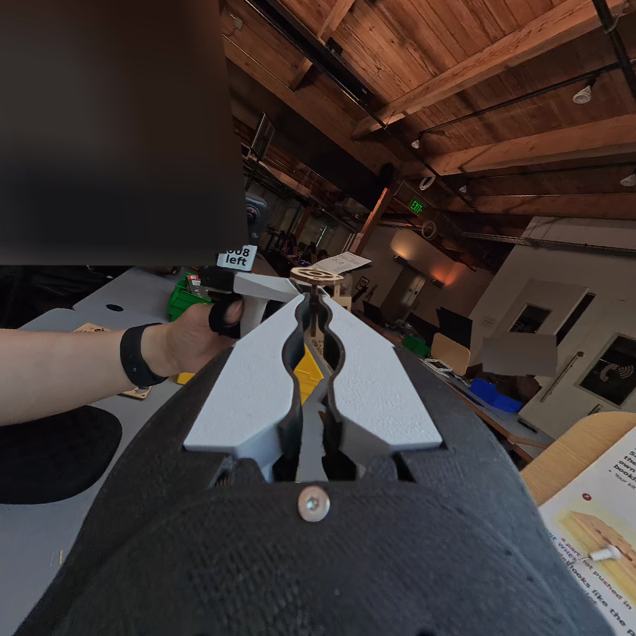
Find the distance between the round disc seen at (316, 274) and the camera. 15.4cm
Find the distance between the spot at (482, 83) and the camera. 282.0cm
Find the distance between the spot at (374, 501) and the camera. 5.1cm
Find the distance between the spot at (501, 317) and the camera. 462.6cm
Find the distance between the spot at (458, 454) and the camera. 6.2cm
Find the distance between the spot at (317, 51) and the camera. 305.0cm
